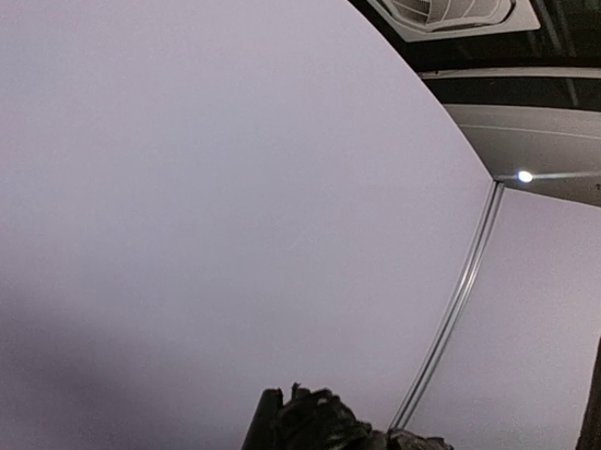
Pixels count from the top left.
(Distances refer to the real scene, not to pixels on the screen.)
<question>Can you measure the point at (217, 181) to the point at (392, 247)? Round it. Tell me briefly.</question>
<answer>Around 37 cm, point to point.</answer>
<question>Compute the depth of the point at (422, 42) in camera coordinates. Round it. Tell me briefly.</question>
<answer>About 241 cm from the camera.</answer>
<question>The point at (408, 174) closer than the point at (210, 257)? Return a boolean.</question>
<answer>False</answer>
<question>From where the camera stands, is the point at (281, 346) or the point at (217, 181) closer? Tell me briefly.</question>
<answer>That would be the point at (217, 181).</answer>
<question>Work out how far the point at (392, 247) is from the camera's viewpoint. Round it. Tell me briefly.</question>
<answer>The point at (392, 247) sits about 68 cm away.</answer>
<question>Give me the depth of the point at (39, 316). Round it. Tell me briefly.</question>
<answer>Around 35 cm.</answer>
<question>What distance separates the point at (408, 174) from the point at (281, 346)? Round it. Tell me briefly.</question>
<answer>About 38 cm, straight-line.</answer>
